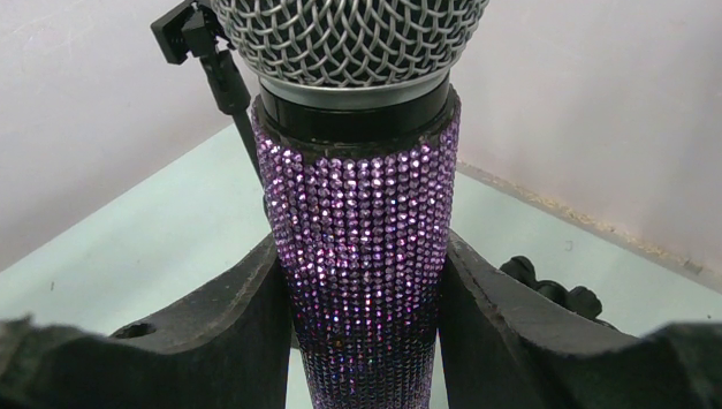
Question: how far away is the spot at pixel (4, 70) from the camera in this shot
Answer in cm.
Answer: I'd say 59.1 centimeters.

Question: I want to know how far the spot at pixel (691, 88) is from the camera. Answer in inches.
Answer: 14.8 inches, roughly.

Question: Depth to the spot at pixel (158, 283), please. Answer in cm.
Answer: Close to 56.9 centimeters.

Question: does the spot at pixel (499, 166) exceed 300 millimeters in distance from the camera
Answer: yes

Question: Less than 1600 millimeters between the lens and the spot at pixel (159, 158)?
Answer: yes

